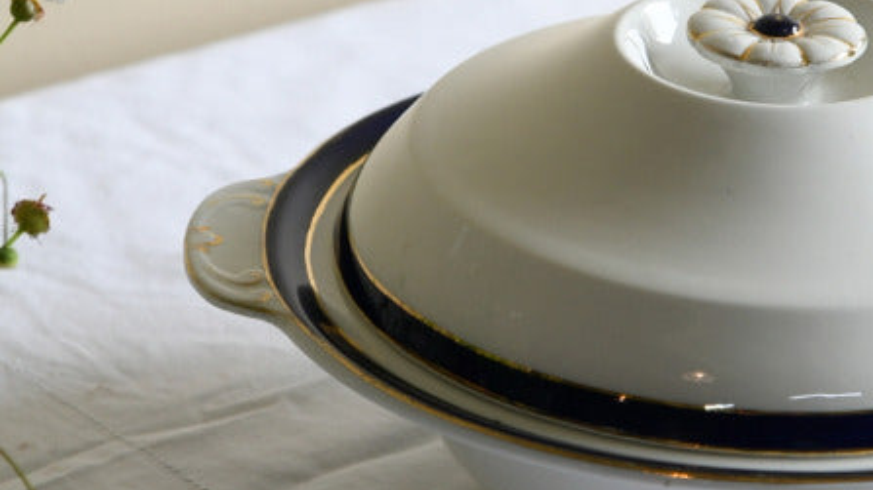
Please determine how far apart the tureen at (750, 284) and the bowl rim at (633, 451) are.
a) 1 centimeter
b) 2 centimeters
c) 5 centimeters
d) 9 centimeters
c

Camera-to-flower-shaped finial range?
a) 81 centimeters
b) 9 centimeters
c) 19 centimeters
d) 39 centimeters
a

